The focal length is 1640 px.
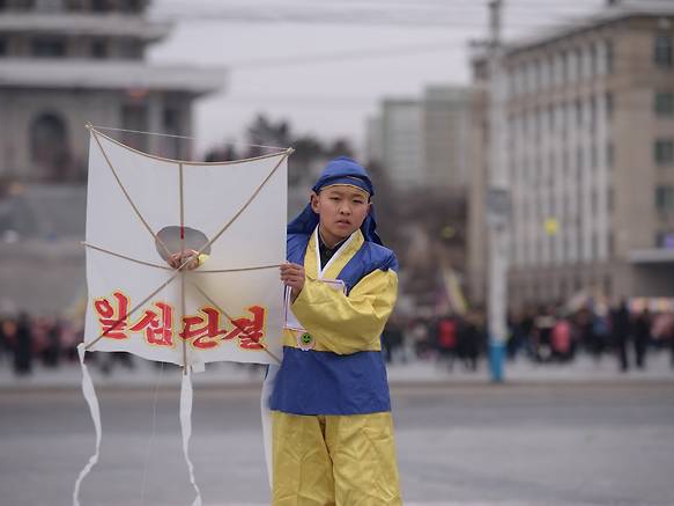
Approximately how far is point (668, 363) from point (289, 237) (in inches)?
1551

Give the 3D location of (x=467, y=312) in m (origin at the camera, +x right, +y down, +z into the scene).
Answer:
(3.53, 1.60, 44.33)

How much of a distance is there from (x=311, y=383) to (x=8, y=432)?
12.2 m

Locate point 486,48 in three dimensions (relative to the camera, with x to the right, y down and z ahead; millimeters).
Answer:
(2952, -4050, 32424)

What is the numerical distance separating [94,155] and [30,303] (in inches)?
2563

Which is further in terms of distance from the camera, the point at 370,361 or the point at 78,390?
the point at 78,390

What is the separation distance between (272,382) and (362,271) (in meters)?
0.63

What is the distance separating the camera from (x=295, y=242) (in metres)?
6.92

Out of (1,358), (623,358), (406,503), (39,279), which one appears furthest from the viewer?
(39,279)

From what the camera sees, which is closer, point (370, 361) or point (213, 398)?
point (370, 361)

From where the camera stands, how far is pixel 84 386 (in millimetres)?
7161

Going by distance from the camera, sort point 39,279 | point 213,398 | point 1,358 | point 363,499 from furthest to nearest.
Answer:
1. point 39,279
2. point 1,358
3. point 213,398
4. point 363,499

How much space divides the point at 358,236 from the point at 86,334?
4.30ft

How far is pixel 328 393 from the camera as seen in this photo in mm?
6496

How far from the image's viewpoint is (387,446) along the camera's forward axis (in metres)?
6.53

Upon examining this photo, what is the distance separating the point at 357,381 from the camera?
21.4 ft

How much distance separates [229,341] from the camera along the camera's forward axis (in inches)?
280

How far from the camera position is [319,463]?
6.56m

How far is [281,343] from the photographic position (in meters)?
6.83

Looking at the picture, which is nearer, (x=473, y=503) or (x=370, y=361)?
(x=370, y=361)

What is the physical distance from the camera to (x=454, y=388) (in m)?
29.4

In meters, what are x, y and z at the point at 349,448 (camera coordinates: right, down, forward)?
(0.05, 0.77, 6.45)

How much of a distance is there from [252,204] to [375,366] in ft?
3.00
